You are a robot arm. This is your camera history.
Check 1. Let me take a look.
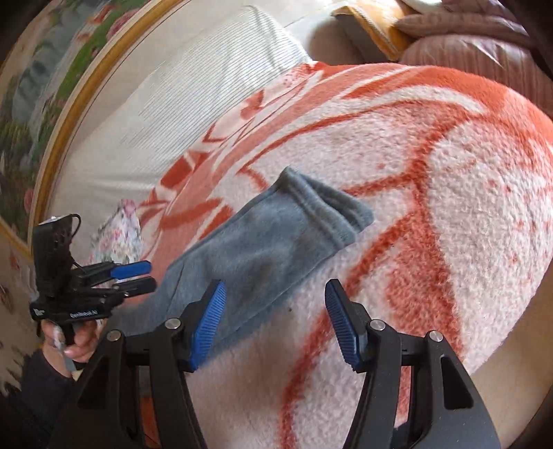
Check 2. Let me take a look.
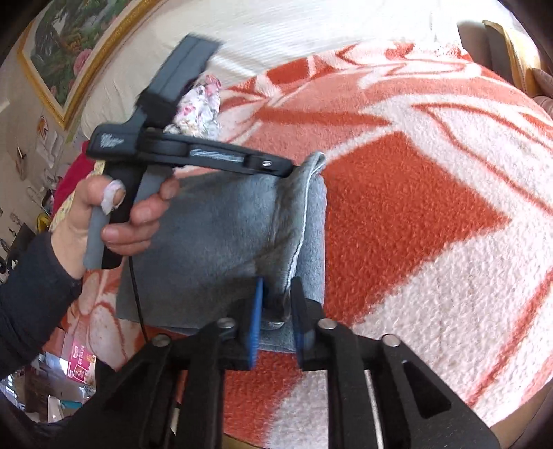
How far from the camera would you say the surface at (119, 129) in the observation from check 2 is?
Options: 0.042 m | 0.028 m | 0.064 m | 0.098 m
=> 0.098 m
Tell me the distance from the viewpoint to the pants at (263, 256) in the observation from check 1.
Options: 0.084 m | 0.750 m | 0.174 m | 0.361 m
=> 0.174 m
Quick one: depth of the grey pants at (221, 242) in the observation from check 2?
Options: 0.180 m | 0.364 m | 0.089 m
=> 0.180 m
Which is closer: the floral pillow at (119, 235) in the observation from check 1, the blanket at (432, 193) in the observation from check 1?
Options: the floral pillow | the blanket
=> the blanket
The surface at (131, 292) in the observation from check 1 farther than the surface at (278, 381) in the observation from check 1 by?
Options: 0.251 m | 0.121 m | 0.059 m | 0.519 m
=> 0.059 m
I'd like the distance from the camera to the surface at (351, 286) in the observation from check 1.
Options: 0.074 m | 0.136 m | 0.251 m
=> 0.136 m
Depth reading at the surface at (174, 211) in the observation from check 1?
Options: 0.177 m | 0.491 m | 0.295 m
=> 0.491 m
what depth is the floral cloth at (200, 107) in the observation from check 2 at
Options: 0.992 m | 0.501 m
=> 0.501 m
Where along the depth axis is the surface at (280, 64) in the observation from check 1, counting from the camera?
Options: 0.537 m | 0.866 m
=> 0.537 m
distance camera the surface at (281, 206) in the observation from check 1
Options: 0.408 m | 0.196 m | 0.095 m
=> 0.196 m
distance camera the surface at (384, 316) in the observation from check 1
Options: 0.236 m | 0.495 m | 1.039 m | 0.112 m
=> 0.112 m
